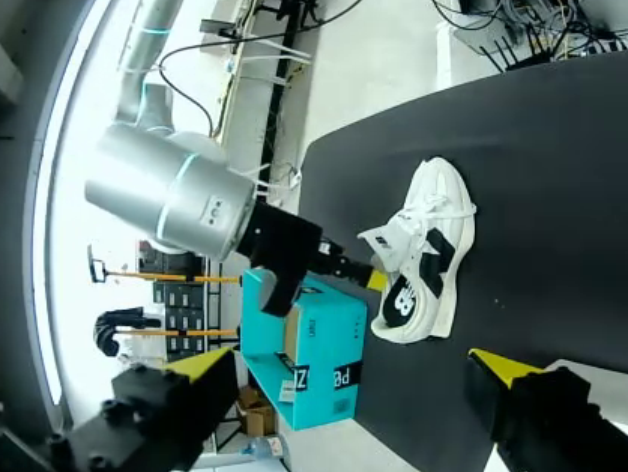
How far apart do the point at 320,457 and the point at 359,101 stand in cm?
286.3

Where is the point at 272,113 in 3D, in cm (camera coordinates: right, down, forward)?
(-51.1, -144.8, 354.7)

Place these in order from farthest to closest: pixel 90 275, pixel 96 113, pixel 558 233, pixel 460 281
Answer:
pixel 96 113 → pixel 90 275 → pixel 460 281 → pixel 558 233

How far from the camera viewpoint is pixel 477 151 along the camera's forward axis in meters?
0.429

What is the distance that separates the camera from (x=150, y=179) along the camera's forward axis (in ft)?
0.888

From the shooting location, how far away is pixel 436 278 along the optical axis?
429 mm

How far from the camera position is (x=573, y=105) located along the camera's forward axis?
0.281 meters

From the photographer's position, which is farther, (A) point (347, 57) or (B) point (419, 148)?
(A) point (347, 57)

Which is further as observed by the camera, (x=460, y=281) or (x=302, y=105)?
(x=302, y=105)

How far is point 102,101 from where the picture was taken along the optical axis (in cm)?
260.6

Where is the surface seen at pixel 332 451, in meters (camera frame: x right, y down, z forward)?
(0.105, 1.696, 2.075)

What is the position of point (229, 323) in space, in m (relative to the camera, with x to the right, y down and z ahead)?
(-0.952, 0.959, 3.325)

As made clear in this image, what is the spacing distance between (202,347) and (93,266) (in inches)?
51.51

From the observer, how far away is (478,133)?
1.398 ft

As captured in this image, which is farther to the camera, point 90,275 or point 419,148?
point 90,275

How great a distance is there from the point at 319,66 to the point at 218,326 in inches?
112.87

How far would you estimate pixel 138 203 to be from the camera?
273 millimetres

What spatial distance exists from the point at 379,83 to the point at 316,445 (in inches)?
113.31

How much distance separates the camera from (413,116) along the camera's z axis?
21.97 inches

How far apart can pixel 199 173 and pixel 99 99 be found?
3.482 metres

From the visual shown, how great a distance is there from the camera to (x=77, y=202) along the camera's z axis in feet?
8.419

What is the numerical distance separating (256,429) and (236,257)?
192.8cm

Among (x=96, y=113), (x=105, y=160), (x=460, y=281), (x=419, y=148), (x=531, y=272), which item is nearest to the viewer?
(x=105, y=160)
